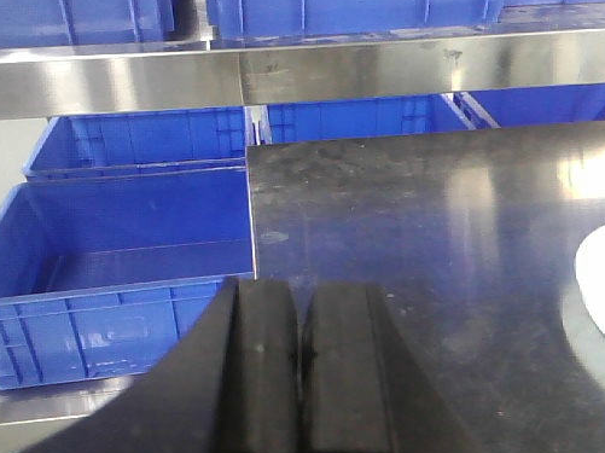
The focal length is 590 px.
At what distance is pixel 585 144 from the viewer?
595mm

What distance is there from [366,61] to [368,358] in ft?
1.695

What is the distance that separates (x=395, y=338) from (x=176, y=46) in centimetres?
52.1

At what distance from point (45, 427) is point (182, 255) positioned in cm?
38.1

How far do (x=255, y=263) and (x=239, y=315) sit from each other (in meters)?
0.346

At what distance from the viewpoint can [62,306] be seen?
2.612ft

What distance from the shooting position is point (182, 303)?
0.831 metres

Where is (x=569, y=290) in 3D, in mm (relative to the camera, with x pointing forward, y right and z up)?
(425, 184, -44)

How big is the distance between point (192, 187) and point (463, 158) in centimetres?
61.5

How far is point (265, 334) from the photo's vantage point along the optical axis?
4.00 inches

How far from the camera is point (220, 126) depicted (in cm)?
139.2

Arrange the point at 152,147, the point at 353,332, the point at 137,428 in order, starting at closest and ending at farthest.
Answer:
the point at 137,428 < the point at 353,332 < the point at 152,147

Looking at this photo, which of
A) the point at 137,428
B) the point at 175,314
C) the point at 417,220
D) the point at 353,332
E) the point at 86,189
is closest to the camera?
the point at 137,428

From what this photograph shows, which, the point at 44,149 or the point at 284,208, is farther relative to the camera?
the point at 44,149

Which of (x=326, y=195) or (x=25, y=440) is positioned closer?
(x=326, y=195)

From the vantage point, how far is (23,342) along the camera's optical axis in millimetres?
826

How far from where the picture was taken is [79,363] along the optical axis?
86.2 cm

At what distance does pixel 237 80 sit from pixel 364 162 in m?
0.146

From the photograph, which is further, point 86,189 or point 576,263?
point 86,189

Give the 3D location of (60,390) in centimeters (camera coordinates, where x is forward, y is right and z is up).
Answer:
(87.0, -34.9, -23.6)

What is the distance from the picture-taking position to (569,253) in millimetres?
459

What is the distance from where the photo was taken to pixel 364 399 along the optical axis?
8.3 cm

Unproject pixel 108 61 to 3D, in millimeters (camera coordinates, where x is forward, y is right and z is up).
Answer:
(541, -180, 153)
